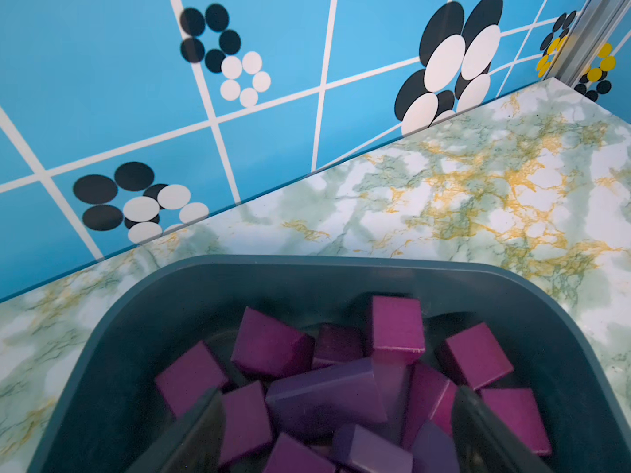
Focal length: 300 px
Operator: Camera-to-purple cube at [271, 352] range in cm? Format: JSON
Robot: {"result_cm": 17.1}
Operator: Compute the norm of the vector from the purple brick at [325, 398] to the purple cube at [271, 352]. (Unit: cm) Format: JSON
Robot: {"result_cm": 3.8}
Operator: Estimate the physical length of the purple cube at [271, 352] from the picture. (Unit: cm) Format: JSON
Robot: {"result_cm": 4.8}
